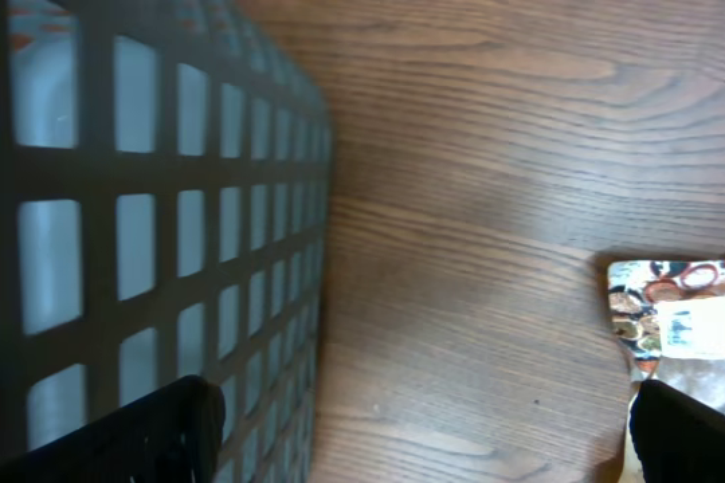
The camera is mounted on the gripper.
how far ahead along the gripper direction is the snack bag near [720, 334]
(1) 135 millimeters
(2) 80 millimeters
(1) 135 millimeters
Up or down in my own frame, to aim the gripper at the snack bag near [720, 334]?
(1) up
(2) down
(2) down
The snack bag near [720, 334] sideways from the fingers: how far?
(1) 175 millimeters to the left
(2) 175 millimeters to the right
(2) 175 millimeters to the right
